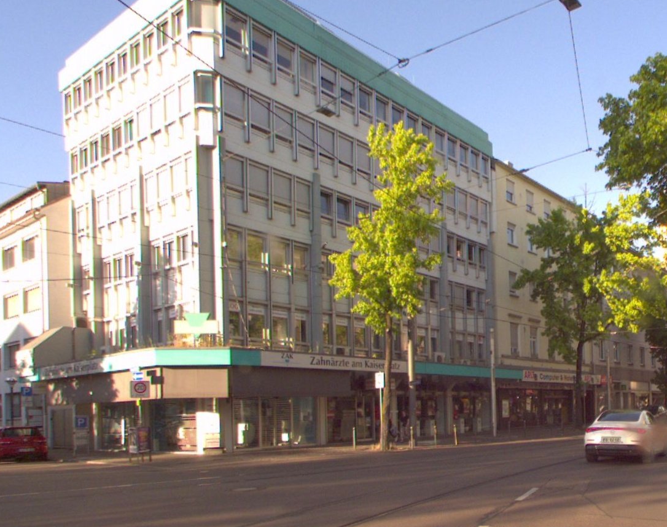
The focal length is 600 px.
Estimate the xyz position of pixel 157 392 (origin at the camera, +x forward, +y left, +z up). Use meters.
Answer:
(23.41, 5.98, -4.64)

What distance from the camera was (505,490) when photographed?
9924 millimetres

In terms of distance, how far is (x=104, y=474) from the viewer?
19.5 m

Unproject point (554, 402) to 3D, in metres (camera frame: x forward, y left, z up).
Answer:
(42.19, -16.45, -9.91)

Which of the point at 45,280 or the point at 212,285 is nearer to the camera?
the point at 212,285

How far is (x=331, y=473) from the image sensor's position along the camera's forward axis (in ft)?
48.5

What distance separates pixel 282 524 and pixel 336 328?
22112mm

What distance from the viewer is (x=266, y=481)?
46.6ft

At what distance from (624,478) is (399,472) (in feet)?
18.1

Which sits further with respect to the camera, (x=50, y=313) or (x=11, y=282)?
(x=11, y=282)

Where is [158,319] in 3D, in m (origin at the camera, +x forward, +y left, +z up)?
(29.82, 7.31, -2.64)

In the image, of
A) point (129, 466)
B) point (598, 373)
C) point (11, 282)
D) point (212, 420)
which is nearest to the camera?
point (129, 466)

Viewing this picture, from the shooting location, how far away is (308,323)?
96.2 ft

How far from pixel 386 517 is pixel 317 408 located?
66.6ft

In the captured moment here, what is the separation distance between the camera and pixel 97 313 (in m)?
33.4

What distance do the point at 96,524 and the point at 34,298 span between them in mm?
32905

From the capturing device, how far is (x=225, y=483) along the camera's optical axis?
14.5 meters

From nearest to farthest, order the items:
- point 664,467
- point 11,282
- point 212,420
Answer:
point 664,467 < point 212,420 < point 11,282

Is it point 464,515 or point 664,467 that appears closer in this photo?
point 464,515

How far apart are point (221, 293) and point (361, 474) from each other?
13519 millimetres

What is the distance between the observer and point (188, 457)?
23.9 m

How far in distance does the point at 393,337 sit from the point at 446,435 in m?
6.43

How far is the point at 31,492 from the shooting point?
14944 mm
